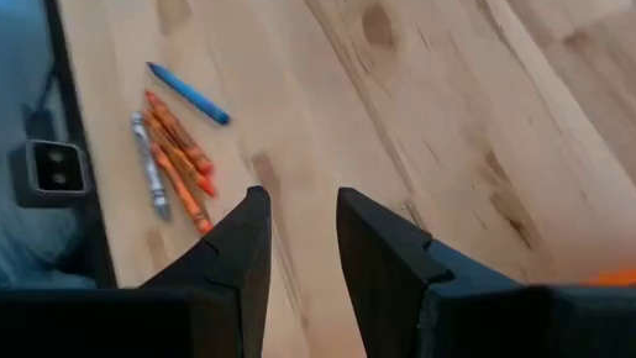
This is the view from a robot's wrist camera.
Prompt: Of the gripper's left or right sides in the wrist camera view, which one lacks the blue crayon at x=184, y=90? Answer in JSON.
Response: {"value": "right"}

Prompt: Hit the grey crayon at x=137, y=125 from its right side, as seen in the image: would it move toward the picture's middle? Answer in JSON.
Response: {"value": "no"}

